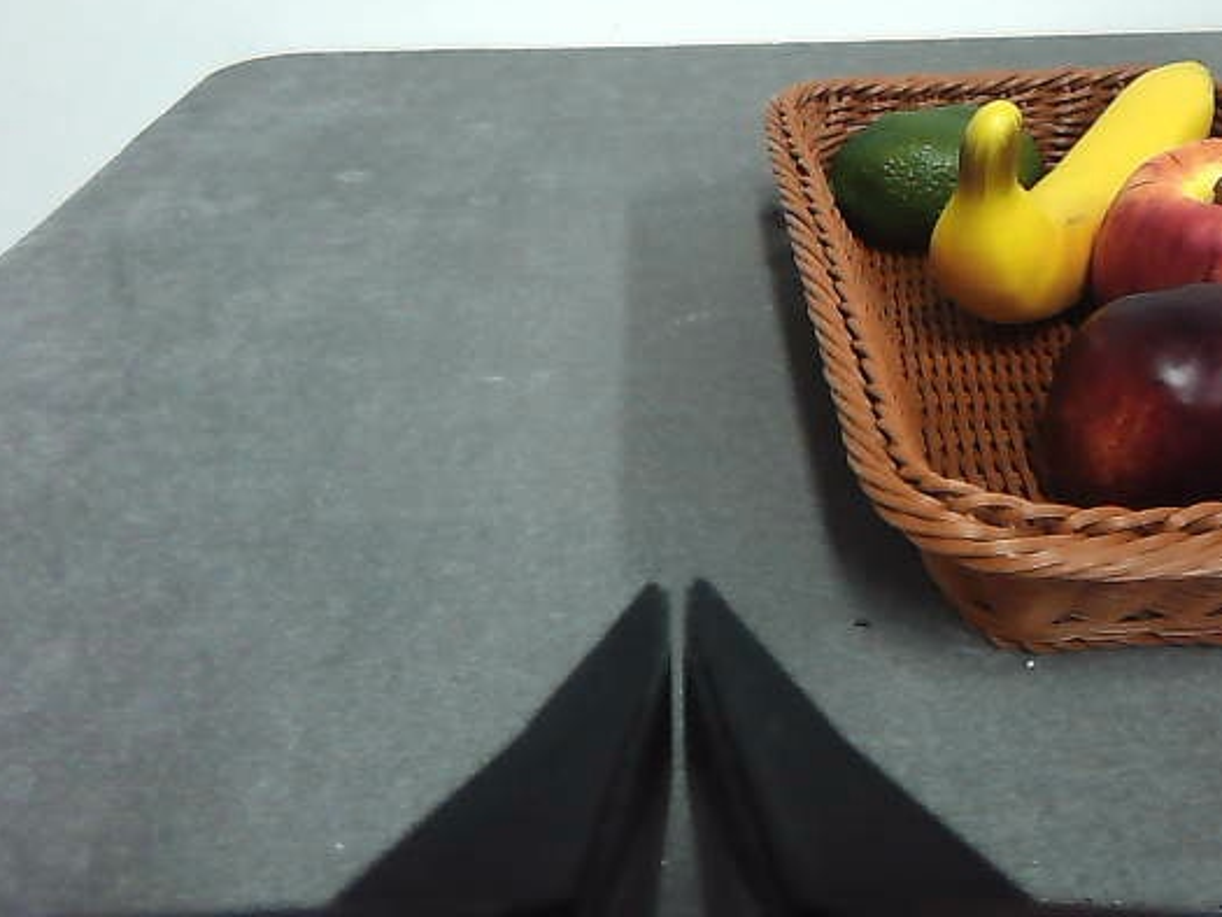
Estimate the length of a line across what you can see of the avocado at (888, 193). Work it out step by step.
Actual span: about 5.3 cm
Endpoints: (875, 244), (909, 113)
Apparent span = sqrt((909 - 875)^2 + (244 - 113)^2) = 135 px
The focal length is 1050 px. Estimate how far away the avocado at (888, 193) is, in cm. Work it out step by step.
Depth = focal length * actual span / apparent span = 1050 * 5.3 / 135 = 41.2 cm
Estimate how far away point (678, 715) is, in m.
0.248
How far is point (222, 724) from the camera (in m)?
0.253
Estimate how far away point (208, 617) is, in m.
0.282
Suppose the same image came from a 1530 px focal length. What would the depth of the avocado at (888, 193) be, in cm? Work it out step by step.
Depth = focal length * actual span / apparent span = 1530 * 5.3 / 135 = 60.1 cm
